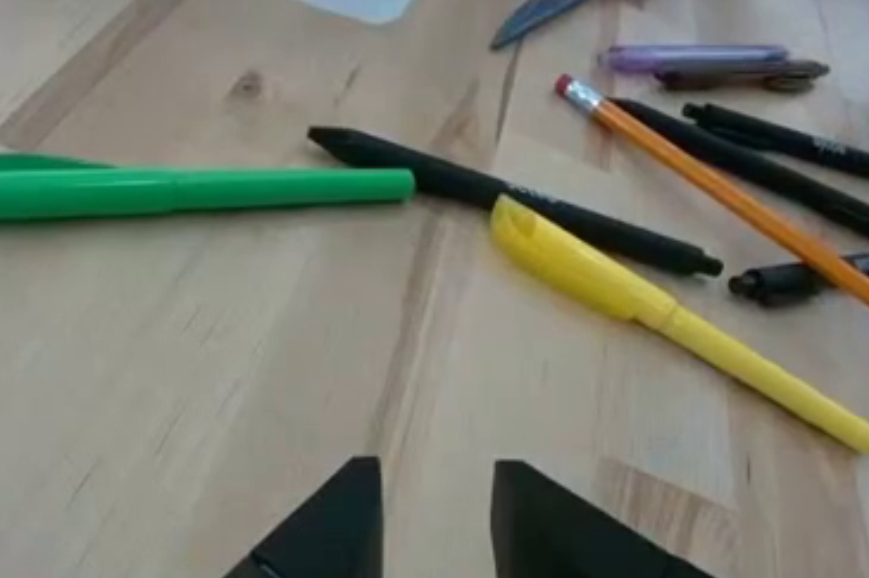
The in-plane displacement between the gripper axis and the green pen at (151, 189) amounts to 6.6 centimeters left and 2.9 centimeters up.
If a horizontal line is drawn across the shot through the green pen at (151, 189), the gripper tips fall below it.
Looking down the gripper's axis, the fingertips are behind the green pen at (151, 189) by 10.3 centimeters.
